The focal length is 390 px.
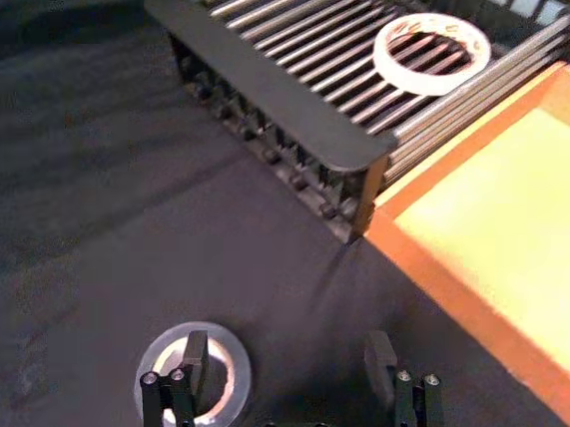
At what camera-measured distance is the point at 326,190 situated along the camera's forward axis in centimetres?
26.6

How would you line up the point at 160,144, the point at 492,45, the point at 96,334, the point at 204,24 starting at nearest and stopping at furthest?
the point at 96,334, the point at 204,24, the point at 160,144, the point at 492,45

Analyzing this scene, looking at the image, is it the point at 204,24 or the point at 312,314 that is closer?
the point at 312,314

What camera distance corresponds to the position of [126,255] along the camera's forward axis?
10.39 inches

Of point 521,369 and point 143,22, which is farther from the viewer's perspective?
point 143,22

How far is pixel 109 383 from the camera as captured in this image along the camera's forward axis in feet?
0.71

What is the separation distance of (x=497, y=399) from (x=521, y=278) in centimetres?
7.8

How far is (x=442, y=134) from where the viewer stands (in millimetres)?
249

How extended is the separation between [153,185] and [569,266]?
0.29 metres

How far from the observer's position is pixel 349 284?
247mm

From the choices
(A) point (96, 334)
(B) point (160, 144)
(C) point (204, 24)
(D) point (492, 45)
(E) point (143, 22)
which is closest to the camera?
(A) point (96, 334)

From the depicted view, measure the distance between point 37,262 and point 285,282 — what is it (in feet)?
0.56

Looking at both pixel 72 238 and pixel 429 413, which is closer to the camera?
pixel 429 413

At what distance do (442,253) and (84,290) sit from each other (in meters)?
0.23

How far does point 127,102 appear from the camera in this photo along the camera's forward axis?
0.35 meters

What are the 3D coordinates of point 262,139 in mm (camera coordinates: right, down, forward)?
(-18, -57, 302)

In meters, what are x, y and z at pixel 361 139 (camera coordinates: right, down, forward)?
(0.038, -0.037, 0.199)

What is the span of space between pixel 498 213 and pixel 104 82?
1.169 ft

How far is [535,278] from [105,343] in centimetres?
26.7

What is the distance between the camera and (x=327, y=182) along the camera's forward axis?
0.27 m

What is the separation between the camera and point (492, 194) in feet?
0.93

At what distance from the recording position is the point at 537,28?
31.4cm

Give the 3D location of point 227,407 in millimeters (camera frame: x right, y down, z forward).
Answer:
(-28, 94, 185)
